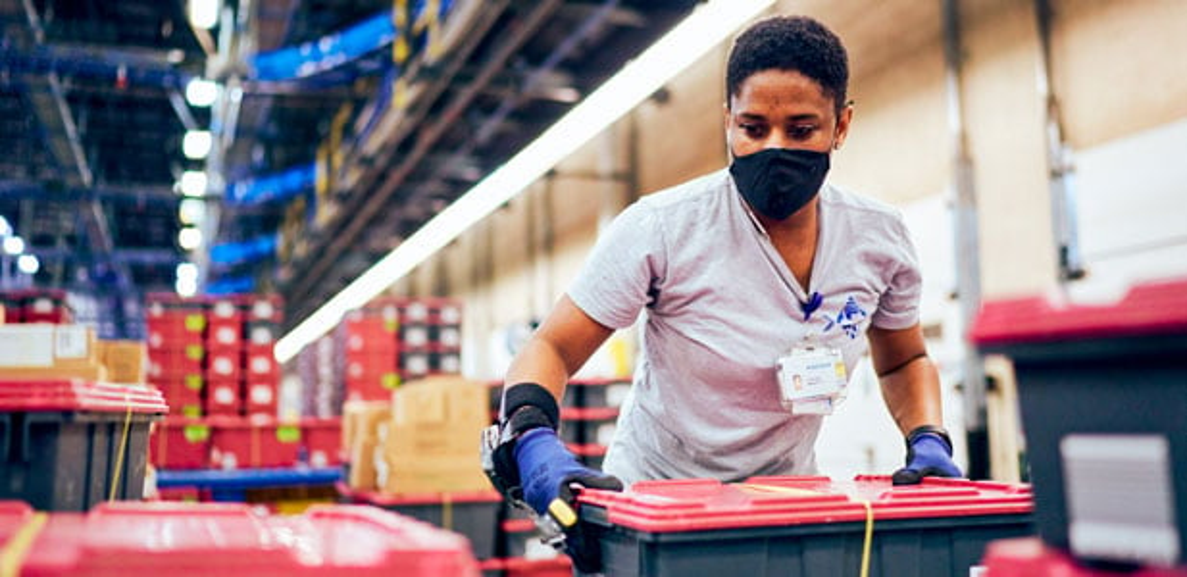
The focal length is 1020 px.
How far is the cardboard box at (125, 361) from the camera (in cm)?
509.0
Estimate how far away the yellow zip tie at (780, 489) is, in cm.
159.6
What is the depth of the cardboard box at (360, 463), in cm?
666.0
